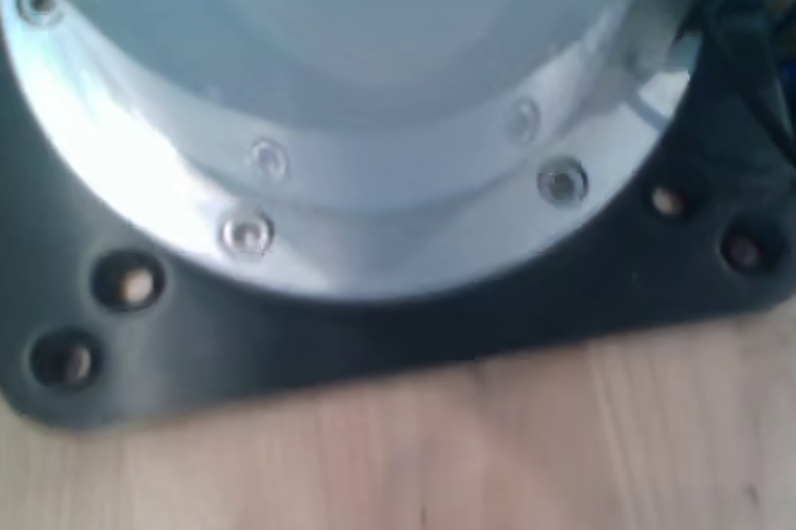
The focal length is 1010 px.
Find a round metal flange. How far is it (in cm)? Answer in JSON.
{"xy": [192, 167], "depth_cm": 17.3}
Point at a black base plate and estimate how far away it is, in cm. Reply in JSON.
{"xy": [213, 342], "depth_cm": 18.1}
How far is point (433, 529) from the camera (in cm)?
18.3
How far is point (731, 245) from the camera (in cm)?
19.1
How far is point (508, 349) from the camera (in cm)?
18.4
